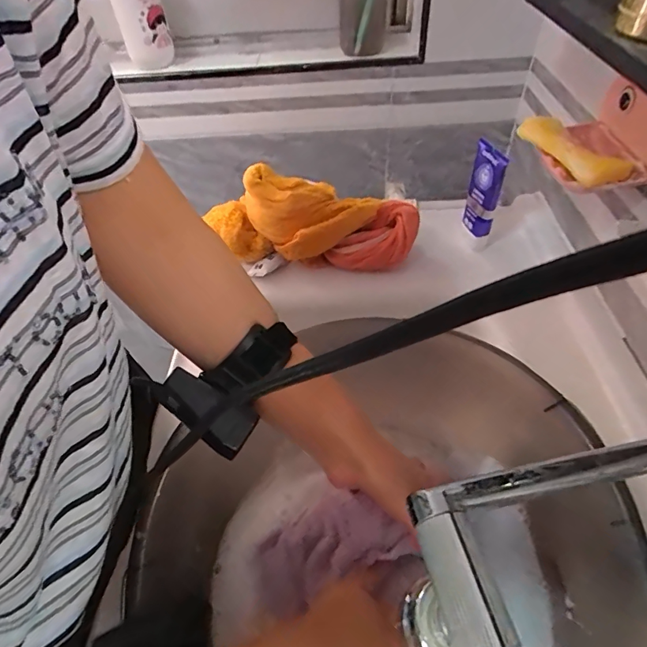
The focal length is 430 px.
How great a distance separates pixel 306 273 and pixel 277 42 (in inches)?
17.56

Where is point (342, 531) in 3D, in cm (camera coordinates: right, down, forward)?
(1.8, 19.6, 41.0)

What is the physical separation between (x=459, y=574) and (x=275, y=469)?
0.30 m

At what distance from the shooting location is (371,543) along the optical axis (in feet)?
1.32

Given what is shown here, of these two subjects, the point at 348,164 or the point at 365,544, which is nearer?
the point at 365,544

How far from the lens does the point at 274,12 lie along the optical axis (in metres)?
0.74

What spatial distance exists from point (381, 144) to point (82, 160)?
0.66 meters

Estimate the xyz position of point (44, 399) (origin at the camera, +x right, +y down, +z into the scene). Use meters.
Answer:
(-0.128, 0.035, 0.199)

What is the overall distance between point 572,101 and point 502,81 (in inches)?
8.05

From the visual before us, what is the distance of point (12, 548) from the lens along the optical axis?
0.19 metres

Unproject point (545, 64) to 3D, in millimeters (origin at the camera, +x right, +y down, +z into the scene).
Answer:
(352, -410, 689)

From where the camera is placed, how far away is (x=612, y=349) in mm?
464

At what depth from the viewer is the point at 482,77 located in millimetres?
763

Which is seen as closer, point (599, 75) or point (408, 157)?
point (599, 75)

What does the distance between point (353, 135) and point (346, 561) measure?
0.69 metres

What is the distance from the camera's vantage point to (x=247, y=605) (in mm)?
383

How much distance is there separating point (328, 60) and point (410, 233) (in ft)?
1.24

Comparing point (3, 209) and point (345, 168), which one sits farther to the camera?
point (345, 168)

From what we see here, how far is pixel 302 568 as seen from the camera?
39.3cm

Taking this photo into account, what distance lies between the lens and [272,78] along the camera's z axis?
2.421 ft

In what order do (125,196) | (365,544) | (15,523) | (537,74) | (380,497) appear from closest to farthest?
1. (15,523)
2. (125,196)
3. (380,497)
4. (365,544)
5. (537,74)

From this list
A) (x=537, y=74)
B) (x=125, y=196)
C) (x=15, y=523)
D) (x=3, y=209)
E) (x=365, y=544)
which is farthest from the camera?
(x=537, y=74)

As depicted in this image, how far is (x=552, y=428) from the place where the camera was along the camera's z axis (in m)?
0.36
